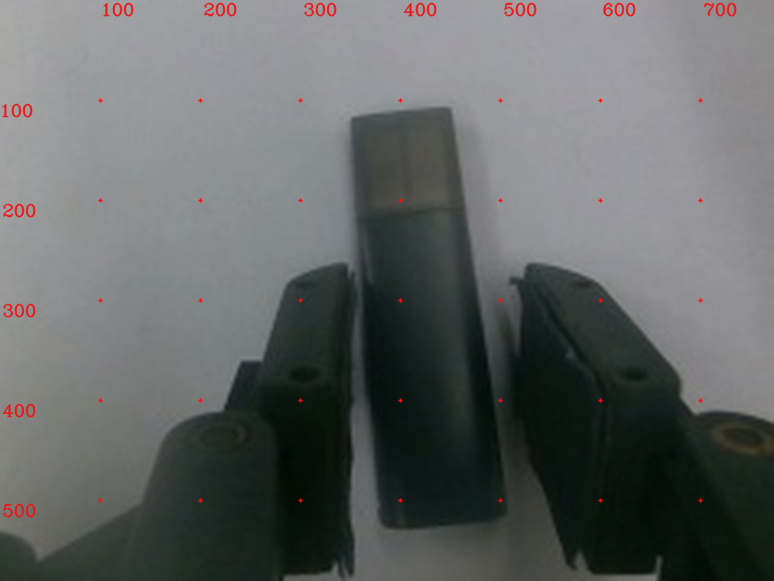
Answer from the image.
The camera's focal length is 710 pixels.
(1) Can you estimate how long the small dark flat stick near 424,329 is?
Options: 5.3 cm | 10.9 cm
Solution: 5.3 cm
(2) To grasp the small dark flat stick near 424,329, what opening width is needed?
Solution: 1.5 cm
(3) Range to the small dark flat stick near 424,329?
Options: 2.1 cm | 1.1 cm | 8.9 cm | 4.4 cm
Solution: 8.9 cm
